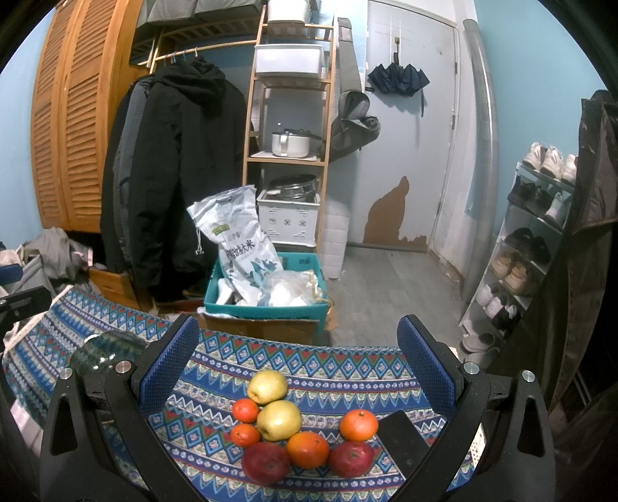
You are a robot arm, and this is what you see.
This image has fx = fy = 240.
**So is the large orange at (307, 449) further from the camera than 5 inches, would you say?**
yep

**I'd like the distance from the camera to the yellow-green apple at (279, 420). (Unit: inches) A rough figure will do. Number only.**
12

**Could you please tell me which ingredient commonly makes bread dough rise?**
Yeast

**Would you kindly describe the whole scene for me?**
A black two-jawed gripper is held over a table with a patterned blue cloth, where several pieces of fruit and a dark phone-like object lie. Behind it is a cluttered room with hanging dark coats, a tall shelf with white containers, and a teal bin holding bags. A rack of shoes stands on the right, near a pale door with an umbrella hanging on it.

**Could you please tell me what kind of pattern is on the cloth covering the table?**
Colourful geometric bands with triangles and diamonds

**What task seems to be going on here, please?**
A gripper seems to be getting ready to pick up fruit from the table.

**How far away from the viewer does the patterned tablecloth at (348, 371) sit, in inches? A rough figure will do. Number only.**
17

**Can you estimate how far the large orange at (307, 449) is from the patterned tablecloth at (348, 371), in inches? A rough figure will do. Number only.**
8

